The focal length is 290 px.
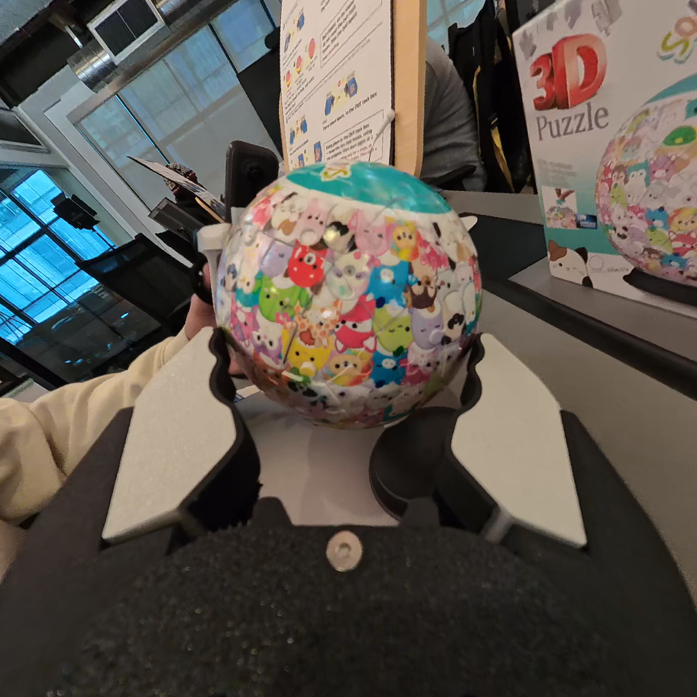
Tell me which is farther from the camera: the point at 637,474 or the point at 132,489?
the point at 637,474

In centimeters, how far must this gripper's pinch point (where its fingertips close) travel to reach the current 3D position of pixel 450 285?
5.5

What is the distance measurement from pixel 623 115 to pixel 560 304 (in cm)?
13.6

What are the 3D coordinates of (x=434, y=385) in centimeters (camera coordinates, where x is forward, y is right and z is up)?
(11.6, 3.4, -1.5)

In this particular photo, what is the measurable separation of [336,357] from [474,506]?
57 millimetres

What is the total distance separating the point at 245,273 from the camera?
0.10m

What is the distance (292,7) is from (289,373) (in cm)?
61.9

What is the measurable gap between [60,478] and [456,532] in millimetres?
472

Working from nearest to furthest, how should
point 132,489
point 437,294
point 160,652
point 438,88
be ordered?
point 160,652 → point 132,489 → point 437,294 → point 438,88

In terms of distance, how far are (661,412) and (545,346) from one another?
0.08m

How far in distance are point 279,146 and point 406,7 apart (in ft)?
12.10

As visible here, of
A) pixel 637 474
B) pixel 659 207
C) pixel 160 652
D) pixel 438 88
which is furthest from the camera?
pixel 438 88

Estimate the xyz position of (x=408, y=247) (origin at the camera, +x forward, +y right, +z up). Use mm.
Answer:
(97, 20, 34)

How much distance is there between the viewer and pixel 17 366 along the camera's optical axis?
150.1 cm

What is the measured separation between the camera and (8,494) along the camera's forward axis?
0.32 meters

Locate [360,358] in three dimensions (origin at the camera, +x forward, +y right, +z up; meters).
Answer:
(0.099, 0.004, -0.004)

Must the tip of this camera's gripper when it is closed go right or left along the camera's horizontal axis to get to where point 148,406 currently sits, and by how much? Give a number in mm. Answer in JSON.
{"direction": "left", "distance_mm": 55}

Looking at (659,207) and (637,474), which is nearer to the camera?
(637,474)

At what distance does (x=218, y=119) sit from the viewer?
4.21 m

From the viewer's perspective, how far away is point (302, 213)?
3.91 inches

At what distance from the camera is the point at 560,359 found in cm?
22.0

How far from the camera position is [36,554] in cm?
5.1

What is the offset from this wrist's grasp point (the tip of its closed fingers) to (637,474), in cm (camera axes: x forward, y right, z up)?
(0.7, 14.9, -7.5)

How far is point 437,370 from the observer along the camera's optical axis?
0.363 ft

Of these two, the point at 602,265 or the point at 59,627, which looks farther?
the point at 602,265

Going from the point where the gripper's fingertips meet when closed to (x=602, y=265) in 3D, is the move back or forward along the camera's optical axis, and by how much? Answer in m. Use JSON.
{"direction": "forward", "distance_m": 0.089}

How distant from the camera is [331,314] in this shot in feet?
0.31
